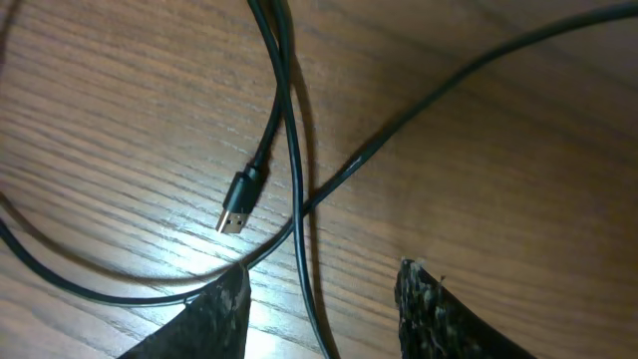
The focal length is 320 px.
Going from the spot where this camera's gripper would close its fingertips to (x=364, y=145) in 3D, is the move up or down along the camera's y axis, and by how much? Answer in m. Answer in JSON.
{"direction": "up", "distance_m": 0.050}

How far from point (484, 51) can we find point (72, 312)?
244 millimetres

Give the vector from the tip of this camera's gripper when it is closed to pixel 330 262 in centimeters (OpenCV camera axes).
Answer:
(0.7, 0.8, 6.7)

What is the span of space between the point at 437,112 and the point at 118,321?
0.195m

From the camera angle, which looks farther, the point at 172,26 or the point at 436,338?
the point at 172,26

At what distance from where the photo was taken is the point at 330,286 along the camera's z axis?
0.164 metres

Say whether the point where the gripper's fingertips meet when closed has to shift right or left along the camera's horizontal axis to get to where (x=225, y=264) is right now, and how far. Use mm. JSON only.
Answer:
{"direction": "left", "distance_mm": 46}

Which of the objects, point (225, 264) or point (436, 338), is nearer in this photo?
point (436, 338)

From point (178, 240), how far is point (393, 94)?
12.7 centimetres

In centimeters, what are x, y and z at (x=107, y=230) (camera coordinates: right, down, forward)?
(-10.6, 2.7, 16.3)

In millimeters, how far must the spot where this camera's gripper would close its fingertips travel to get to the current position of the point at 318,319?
82

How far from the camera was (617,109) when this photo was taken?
14.5cm

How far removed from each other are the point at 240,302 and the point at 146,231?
0.337ft

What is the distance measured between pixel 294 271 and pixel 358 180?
0.056 metres

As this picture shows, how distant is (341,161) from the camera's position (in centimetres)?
15.3

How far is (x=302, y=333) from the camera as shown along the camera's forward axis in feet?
0.553

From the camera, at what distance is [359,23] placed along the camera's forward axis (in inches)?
5.65

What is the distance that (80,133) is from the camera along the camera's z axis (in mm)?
156

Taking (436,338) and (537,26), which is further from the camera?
(537,26)

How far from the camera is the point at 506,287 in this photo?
0.527ft

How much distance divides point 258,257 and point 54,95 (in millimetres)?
125

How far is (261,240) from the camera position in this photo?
0.529 ft

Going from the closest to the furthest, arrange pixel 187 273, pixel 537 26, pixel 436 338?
pixel 436 338 < pixel 537 26 < pixel 187 273

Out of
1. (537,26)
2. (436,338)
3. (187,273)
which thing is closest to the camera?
(436,338)

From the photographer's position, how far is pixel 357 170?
0.154 metres

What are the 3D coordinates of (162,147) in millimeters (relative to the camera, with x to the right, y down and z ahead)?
(-74, -15, 155)

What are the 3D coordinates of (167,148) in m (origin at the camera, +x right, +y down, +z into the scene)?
(-0.071, -0.014, 0.155)
